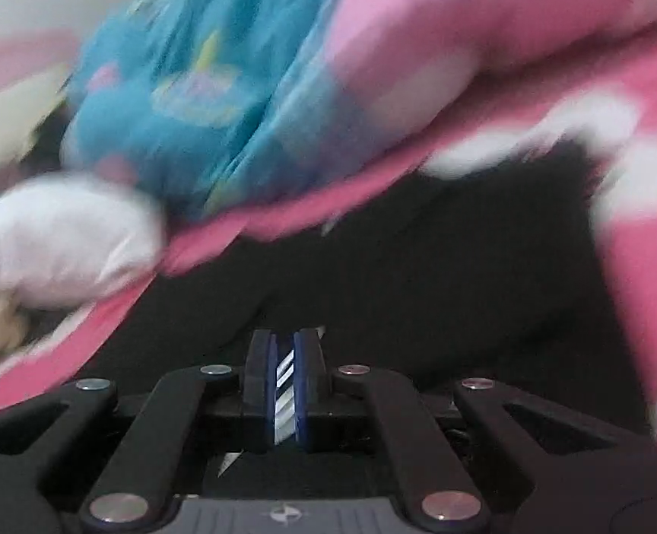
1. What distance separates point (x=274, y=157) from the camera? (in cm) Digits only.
54
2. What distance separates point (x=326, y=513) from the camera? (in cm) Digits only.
6
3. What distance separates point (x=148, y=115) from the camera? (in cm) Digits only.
62
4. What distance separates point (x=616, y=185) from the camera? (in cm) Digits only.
31
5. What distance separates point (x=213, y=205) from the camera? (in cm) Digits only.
64
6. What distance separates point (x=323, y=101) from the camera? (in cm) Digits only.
49
